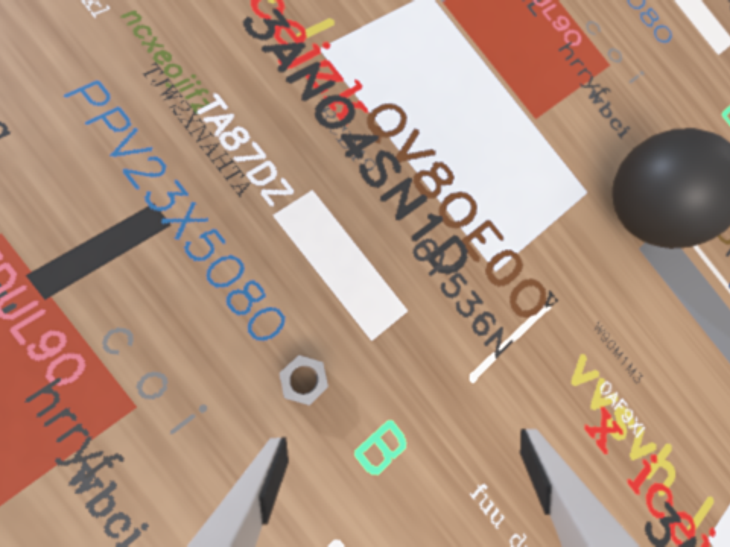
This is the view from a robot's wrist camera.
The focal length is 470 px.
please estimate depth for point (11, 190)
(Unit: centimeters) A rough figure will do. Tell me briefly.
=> About 22 cm.
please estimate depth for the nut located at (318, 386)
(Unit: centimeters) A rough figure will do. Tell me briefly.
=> About 21 cm.
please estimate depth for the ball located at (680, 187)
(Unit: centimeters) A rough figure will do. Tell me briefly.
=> About 22 cm.
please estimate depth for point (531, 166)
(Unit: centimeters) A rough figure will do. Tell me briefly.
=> About 28 cm.
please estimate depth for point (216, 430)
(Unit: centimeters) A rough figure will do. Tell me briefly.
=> About 21 cm.
